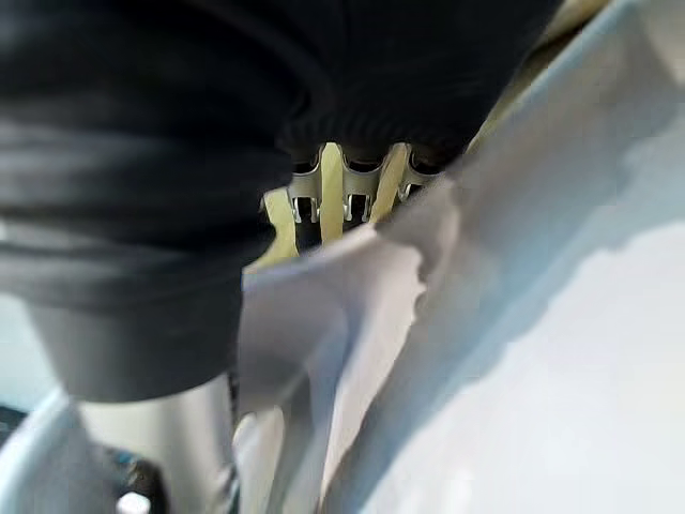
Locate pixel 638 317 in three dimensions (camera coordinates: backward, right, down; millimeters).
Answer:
(-91, 87, 14)

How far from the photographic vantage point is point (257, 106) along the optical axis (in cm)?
4.8

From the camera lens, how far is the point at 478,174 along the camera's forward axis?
0.113 meters

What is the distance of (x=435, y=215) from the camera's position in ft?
0.372

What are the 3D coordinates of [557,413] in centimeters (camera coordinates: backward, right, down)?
(-9.4, 6.5, 4.2)

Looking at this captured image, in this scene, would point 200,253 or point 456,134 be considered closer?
point 200,253

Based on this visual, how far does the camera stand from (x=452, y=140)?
0.273 ft

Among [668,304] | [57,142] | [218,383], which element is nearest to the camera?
[57,142]

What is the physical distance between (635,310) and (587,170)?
0.046m

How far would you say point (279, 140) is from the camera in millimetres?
63

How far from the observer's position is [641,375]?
0.088 meters

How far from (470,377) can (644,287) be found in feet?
0.181

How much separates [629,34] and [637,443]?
0.115 m

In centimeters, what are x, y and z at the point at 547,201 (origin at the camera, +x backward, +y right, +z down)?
(-10.4, 6.9, -2.1)

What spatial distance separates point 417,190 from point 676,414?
9.8 centimetres

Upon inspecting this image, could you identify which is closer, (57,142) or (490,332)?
(57,142)

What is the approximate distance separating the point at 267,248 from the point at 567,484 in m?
0.101

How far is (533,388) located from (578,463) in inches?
0.83

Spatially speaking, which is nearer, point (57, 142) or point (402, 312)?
point (57, 142)

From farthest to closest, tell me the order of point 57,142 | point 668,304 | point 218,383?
point 668,304 → point 218,383 → point 57,142

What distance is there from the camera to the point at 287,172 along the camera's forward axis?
0.213ft

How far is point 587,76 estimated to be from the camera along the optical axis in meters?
0.097

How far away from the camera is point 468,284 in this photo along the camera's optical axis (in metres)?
0.110
